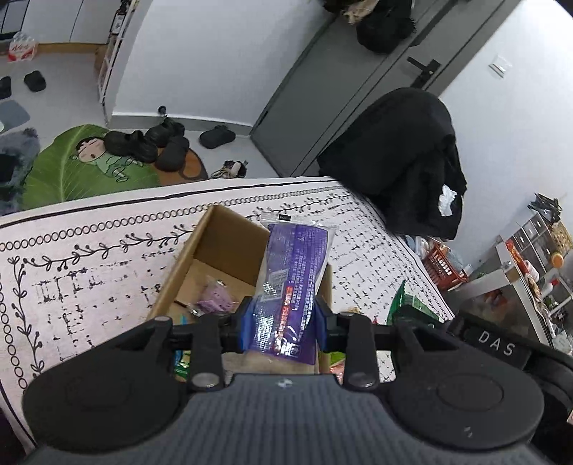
### Say the depth of point [339, 102]. [feet]
4.0 ft.

### camera distance: point [288, 429] less than point [248, 69]?
Yes.

### distance camera point [295, 243]
[feet]
0.5 ft.

### Is the distance from the camera to point [229, 64] smaller than the distance from the camera to point [217, 150]?
Yes.

### Tell me how far into the scene point [208, 125] sits, measured from the camera. [feet]
4.5 ft.

